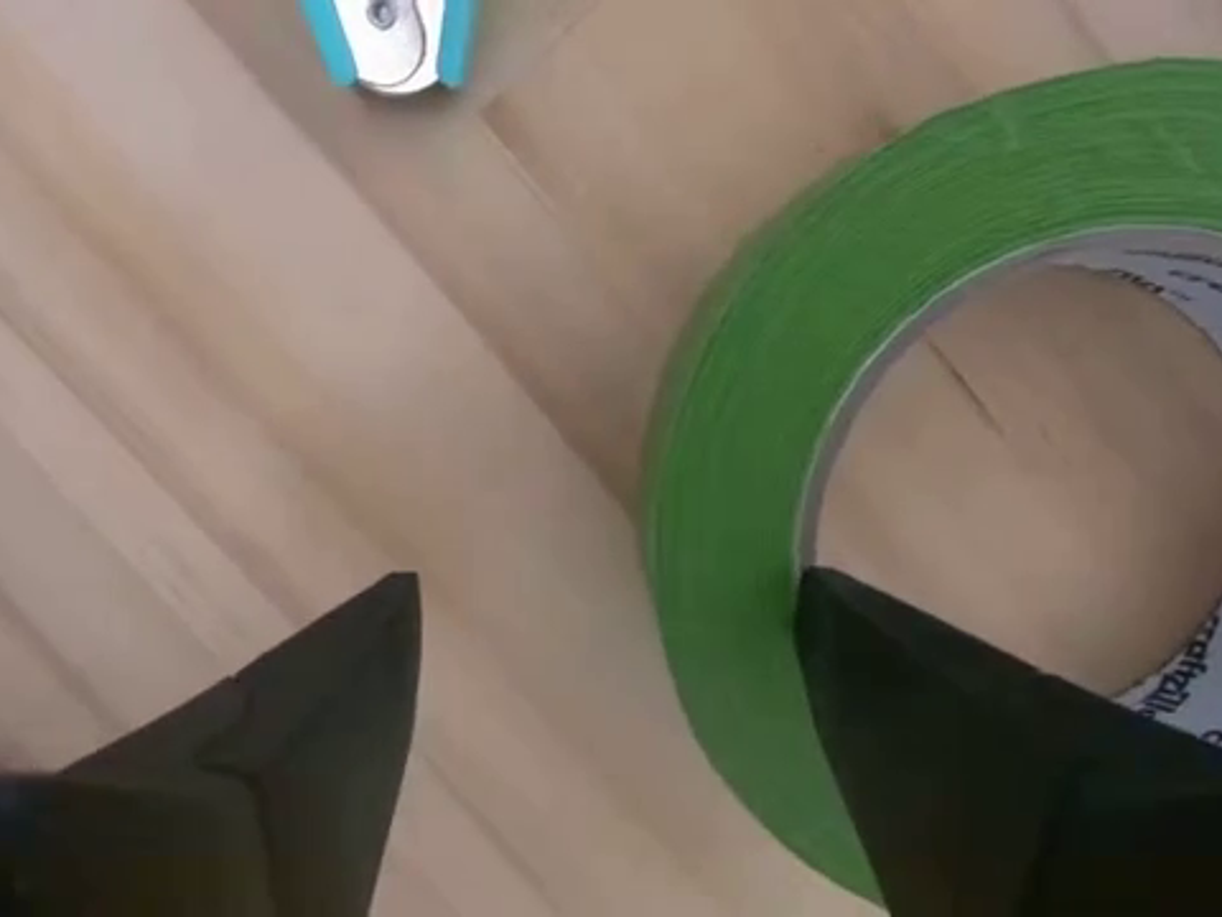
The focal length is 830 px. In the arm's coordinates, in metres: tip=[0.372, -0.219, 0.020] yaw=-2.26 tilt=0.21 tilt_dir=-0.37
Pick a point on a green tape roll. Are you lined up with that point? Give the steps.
Green tape roll: pixel (1164, 174)
Going straight down, the gripper lands at: (612, 550)
Gap right in the picture: about 0.066 m
Gap up in the picture: about 0.055 m
Picture right, in the arm's axes = (cos(yaw), sin(yaw)) = (cos(-2.26), sin(-2.26)) = (-0.636, -0.772)
Picture up, in the arm's axes = (-sin(yaw), cos(yaw)) = (0.772, -0.636)
Move = gap right * picture right + gap up * picture up = 0.066 * (-0.636, -0.772) + 0.055 * (0.772, -0.636) = (0.000, -0.086) m
Target = tip + move = (0.372, -0.219) + (0.000, -0.086) = (0.372, -0.305) m
Distance to move = sqrt(0.000^2 + (-0.086)^2) = 0.086 m
Lined up (within 0.02 m)? 0.086 >= 0.02, so no
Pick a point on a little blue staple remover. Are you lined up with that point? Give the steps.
Little blue staple remover: pixel (395, 42)
Going straight down, the gripper lands at: (612, 550)
Gap right in the picture: about -0.032 m
Gap up in the picture: about 0.075 m
Picture right, in the arm's axes = (cos(yaw), sin(yaw)) = (cos(-2.26), sin(-2.26)) = (-0.636, -0.772)
Picture up, in the arm's axes = (-sin(yaw), cos(yaw)) = (0.772, -0.636)
Move = gap right * picture right + gap up * picture up = -0.032 * (-0.636, -0.772) + 0.075 * (0.772, -0.636) = (0.078, -0.023) m
Target = tip + move = (0.372, -0.219) + (0.078, -0.023) = (0.450, -0.242) m
Distance to move = sqrt(0.078^2 + (-0.023)^2) = 0.081 m
Lined up (within 0.02 m)? 0.081 >= 0.02, so no
